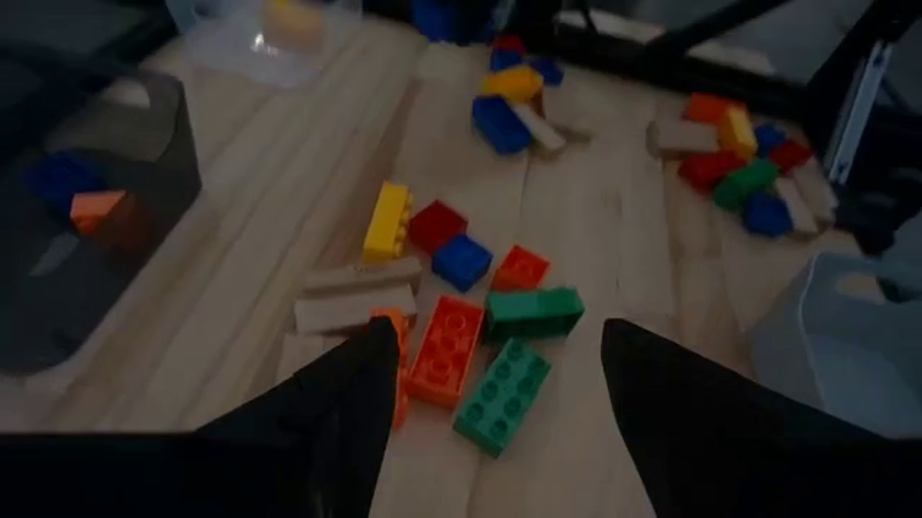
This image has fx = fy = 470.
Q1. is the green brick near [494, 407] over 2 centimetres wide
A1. yes

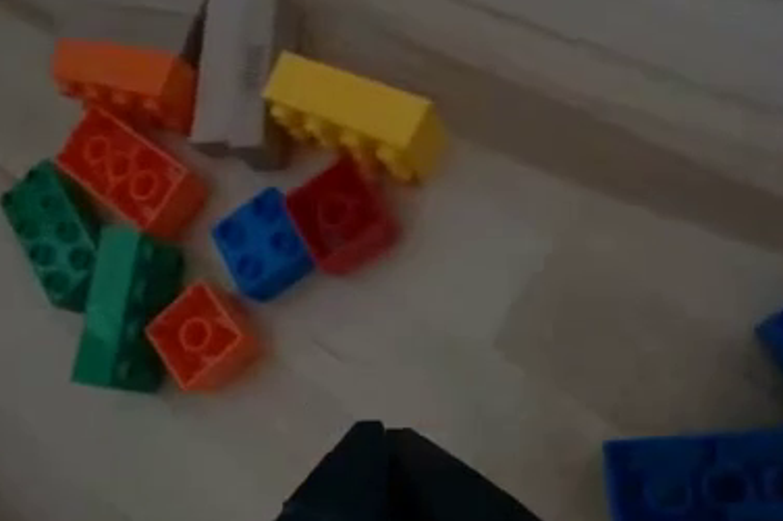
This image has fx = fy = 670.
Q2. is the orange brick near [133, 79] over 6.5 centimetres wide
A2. no

